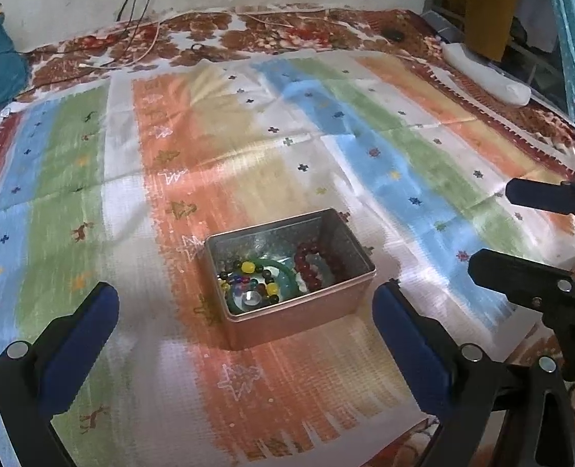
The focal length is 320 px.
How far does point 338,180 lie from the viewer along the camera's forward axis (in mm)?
455

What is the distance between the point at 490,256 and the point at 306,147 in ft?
1.33

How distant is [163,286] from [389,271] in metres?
0.25

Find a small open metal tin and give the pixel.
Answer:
(346,289)

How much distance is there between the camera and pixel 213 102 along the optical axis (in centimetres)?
57.8

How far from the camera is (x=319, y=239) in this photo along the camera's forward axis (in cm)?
35.5

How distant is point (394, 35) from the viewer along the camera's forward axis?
98.7 cm

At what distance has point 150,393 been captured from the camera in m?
0.23

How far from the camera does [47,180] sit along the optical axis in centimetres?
38.5

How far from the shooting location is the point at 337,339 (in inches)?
11.63

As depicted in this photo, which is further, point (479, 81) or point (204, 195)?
point (479, 81)

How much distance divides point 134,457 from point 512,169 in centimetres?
78.0

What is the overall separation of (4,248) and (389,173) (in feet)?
1.94

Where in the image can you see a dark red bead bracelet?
(308, 266)

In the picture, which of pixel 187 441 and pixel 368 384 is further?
pixel 368 384

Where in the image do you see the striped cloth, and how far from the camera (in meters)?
(290, 149), 0.489 meters

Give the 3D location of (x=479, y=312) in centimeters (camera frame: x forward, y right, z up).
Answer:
(31.7, 23.1, -9.8)

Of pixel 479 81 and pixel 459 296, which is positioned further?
pixel 479 81

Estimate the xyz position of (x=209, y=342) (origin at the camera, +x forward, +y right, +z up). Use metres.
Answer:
(0.280, -0.071, -0.105)

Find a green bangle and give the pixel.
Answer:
(282, 276)

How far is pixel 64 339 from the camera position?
0.225 ft
